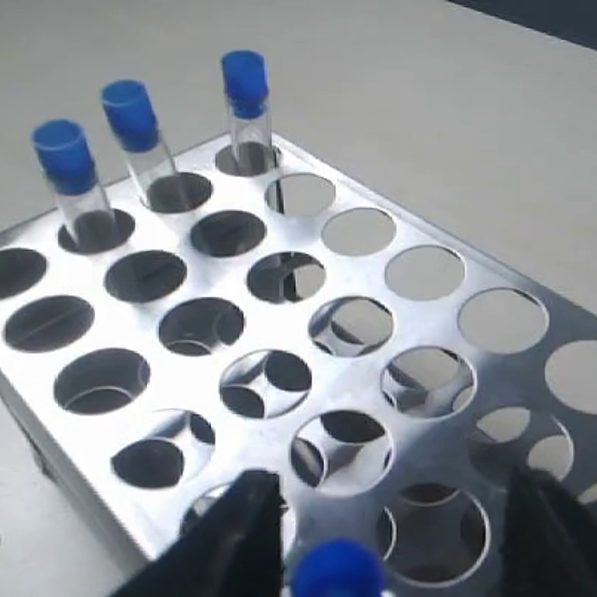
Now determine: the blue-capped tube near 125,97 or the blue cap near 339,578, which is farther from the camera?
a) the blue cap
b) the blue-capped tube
b
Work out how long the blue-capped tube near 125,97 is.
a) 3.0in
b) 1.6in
b
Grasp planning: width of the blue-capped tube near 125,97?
0.4in
